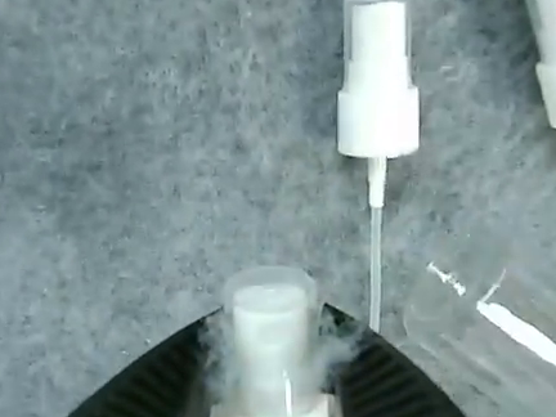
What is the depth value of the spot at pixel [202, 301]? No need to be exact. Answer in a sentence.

The depth is 0.20 m.

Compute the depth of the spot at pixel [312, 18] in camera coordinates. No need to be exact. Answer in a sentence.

The spot at pixel [312, 18] sits about 0.17 m away.

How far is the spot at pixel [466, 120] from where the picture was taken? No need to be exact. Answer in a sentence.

The depth is 0.18 m.

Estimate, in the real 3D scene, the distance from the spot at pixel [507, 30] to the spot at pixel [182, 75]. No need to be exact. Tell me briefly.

approx 0.09 m

